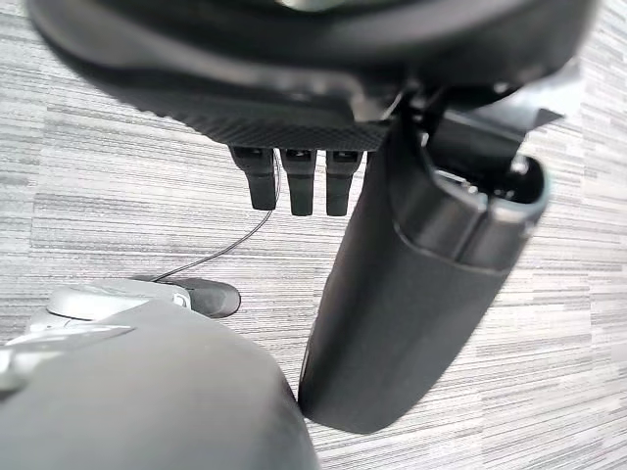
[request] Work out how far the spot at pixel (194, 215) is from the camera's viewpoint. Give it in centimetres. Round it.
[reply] 56cm.
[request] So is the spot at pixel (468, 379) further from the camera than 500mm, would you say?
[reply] Yes.
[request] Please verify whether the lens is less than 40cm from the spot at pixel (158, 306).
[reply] Yes.
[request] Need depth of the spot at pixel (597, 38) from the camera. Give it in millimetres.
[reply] 1106mm.
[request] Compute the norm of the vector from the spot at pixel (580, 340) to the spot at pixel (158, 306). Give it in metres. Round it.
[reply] 1.21m.
